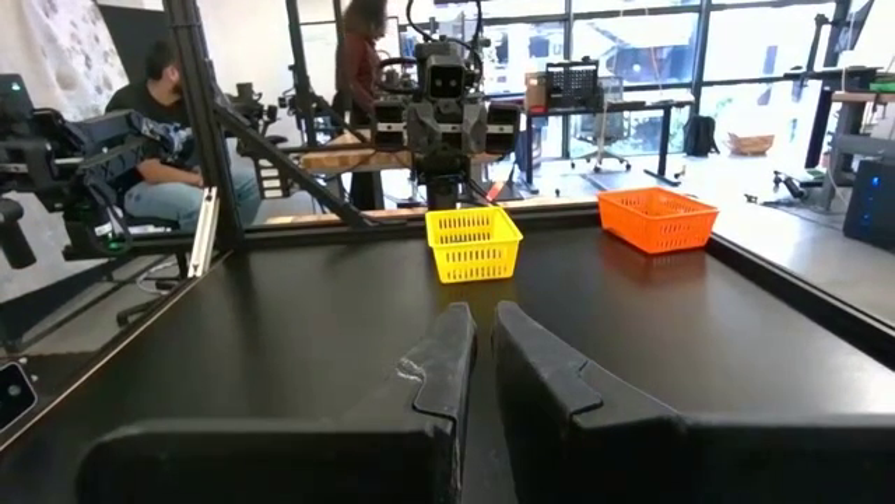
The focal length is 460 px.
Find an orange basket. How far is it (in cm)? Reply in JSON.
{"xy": [657, 219], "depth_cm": 60.5}
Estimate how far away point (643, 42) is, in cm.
353.6
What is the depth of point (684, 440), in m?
0.038
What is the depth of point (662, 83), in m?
3.641
